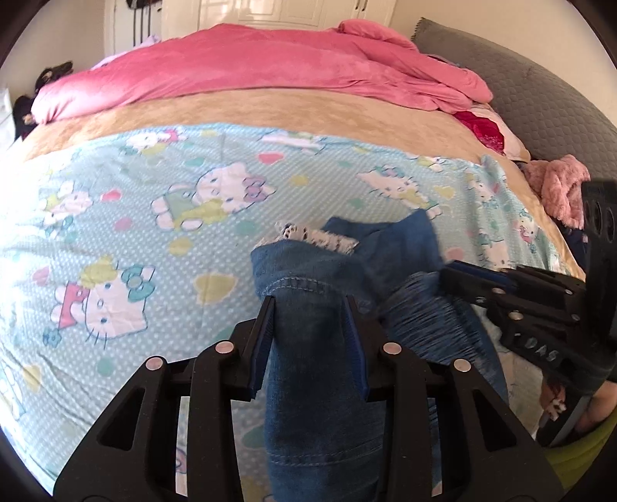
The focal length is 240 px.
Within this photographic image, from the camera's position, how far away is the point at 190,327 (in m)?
0.153

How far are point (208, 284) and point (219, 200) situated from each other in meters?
0.096

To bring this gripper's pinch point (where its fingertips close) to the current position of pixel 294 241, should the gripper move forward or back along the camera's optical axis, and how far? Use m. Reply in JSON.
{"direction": "forward", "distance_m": 0.036}

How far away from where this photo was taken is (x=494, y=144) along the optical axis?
2.154ft

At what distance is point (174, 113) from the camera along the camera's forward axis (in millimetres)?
353

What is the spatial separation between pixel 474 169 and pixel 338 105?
0.348 metres

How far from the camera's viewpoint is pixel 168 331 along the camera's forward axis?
0.481ft

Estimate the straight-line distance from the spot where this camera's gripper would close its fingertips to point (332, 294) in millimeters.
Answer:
17

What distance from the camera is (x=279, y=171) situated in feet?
0.897

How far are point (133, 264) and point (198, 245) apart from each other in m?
0.066

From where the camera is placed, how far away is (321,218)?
23.8 centimetres

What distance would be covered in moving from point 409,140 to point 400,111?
10.14 inches

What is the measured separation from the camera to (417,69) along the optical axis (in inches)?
27.15

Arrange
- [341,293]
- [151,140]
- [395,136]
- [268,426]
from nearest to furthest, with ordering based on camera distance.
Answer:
[268,426] → [341,293] → [151,140] → [395,136]

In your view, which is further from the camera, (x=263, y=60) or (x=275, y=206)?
(x=263, y=60)

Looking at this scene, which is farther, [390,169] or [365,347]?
[390,169]

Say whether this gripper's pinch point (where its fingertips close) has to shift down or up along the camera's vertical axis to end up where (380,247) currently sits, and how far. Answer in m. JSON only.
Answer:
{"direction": "up", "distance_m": 0.034}

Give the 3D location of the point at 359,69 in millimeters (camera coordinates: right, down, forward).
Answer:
(162, -550, 579)

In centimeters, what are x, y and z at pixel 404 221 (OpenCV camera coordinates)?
(9.6, -2.5, 22.0)

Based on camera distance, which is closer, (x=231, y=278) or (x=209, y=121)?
(x=231, y=278)

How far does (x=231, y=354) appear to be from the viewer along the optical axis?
73 millimetres

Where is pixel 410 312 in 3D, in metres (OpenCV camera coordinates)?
(0.066, 0.043, 0.140)

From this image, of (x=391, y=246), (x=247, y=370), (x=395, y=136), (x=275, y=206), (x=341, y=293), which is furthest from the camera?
(x=395, y=136)

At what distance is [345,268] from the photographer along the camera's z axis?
158 mm

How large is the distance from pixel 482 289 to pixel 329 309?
9.6 cm

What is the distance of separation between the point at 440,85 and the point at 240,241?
103.1cm

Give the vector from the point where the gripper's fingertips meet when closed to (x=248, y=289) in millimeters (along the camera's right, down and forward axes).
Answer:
(-47, -1, 50)
